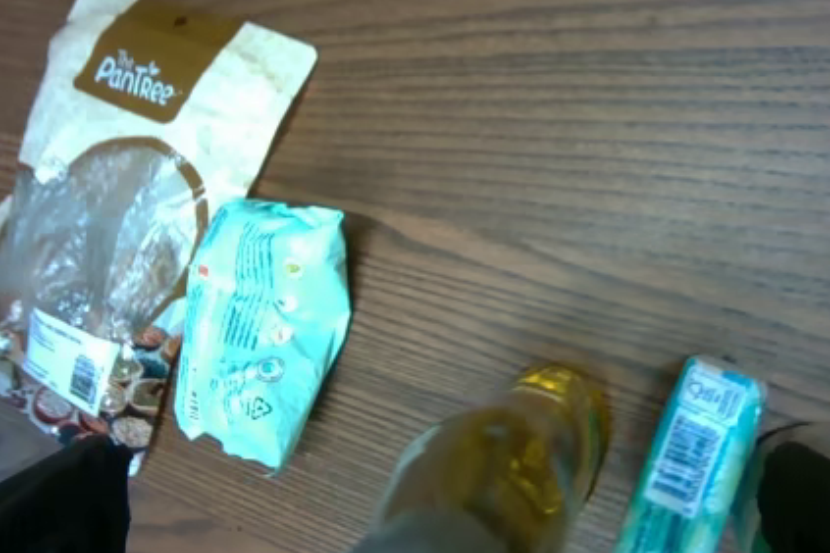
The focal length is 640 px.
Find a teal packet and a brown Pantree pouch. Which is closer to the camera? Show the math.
Teal packet: at (709, 424), depth ~ 19.7 cm
Brown Pantree pouch: at (173, 83), depth ~ 30.3 cm
Compare the depths: 19.7 < 30.3
Closer: teal packet
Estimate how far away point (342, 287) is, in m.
0.278
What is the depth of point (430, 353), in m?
0.279
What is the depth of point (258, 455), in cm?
26.7
